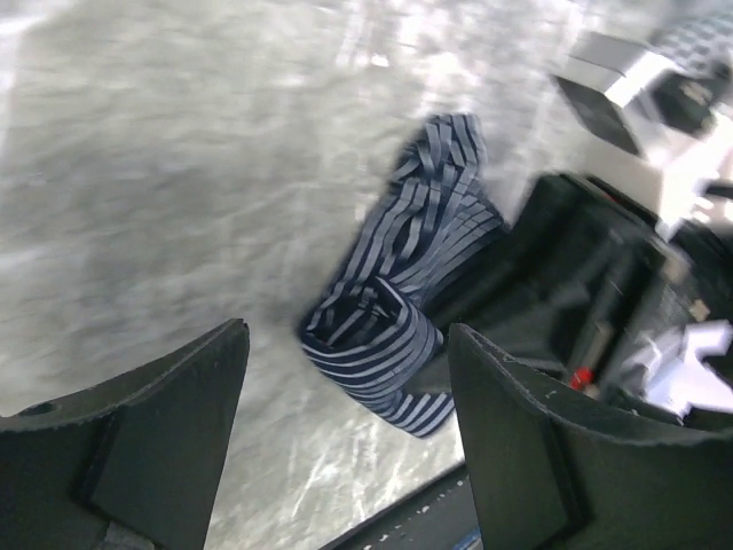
Q: What's the sideways correction so the jaws line up with the small navy pinstriped fabric underwear at column 368, row 335?
A: right by 0.3 inches
Q: Along the approach direction, how far must the gripper still advance to reach the small navy pinstriped fabric underwear at column 368, row 335?
A: 1.1 inches
